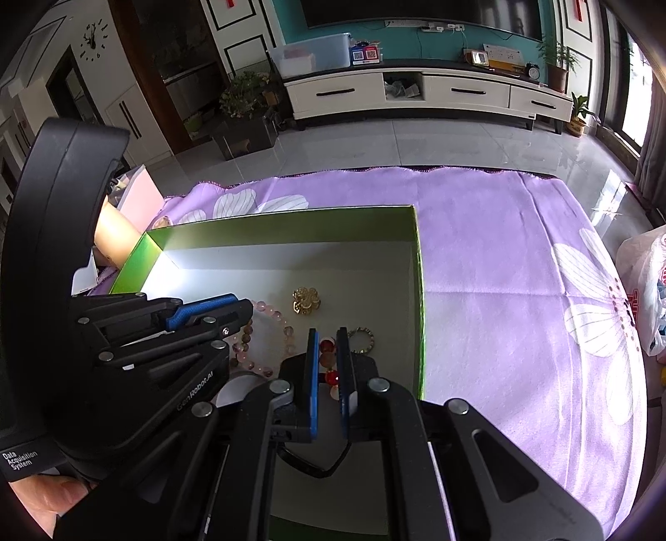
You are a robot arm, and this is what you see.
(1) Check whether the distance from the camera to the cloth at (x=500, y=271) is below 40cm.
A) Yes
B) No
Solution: A
